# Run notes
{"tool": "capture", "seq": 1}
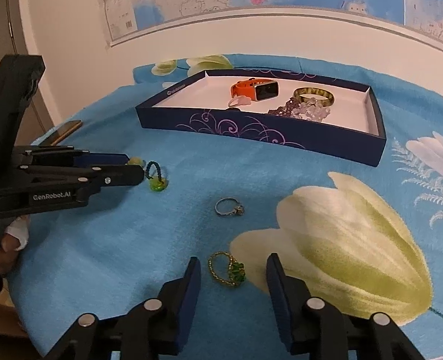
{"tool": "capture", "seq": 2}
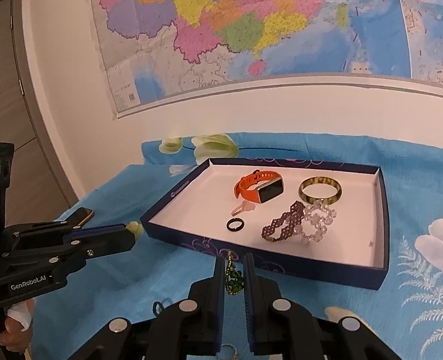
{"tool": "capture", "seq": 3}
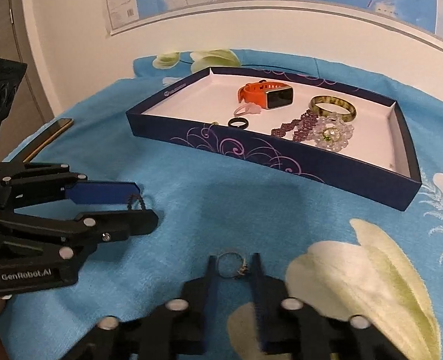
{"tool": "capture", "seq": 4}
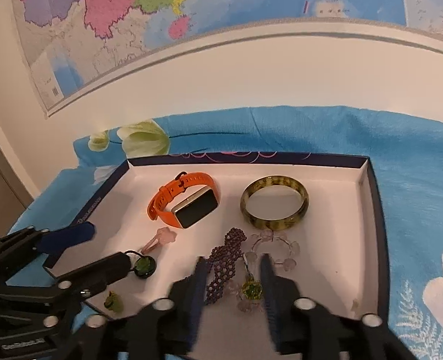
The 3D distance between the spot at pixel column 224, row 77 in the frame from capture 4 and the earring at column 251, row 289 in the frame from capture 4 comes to 25 cm.
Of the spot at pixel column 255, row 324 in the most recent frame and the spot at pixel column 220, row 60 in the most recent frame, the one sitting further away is the spot at pixel column 220, row 60 in the most recent frame.
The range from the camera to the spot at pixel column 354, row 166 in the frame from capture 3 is 14 cm.
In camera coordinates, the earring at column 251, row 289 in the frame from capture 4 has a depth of 14 cm.
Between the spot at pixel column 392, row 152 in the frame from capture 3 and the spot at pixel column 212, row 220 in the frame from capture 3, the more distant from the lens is the spot at pixel column 392, row 152 in the frame from capture 3.
